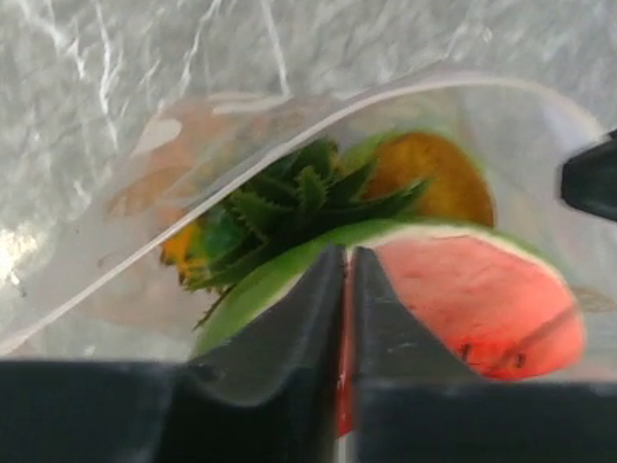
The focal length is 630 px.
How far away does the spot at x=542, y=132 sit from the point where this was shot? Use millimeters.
173
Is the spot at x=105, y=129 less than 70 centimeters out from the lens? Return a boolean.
true
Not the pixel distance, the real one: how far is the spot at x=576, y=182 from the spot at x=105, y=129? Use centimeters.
28.2
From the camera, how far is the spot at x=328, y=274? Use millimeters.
122
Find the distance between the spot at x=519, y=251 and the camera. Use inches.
7.9
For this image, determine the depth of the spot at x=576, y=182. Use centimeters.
16.3
